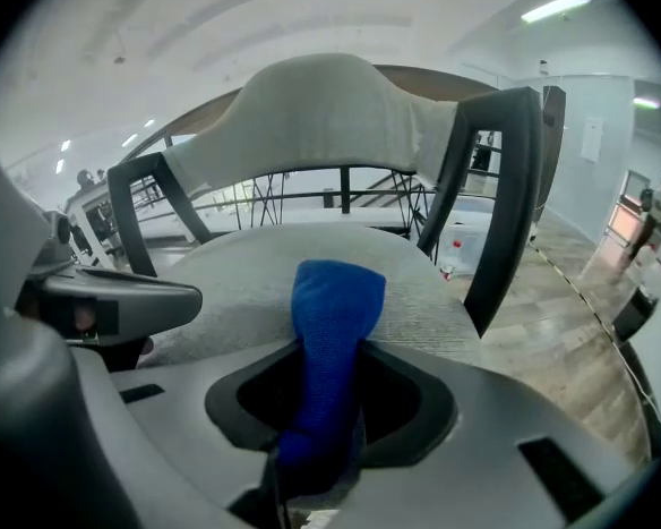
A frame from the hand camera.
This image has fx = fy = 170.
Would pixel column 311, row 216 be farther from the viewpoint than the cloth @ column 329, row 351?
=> yes
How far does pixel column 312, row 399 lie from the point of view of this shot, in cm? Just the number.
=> 8.6
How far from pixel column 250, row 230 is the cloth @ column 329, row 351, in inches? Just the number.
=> 11.8
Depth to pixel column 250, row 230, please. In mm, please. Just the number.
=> 318
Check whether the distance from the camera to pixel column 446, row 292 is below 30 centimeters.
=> yes
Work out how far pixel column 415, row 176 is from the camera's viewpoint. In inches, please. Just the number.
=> 9.3
